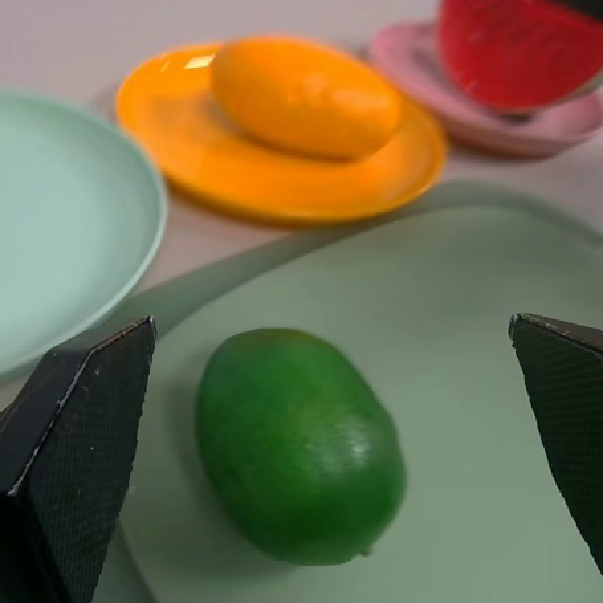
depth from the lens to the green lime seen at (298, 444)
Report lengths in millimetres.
140 millimetres
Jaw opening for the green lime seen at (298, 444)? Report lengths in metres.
0.054 metres
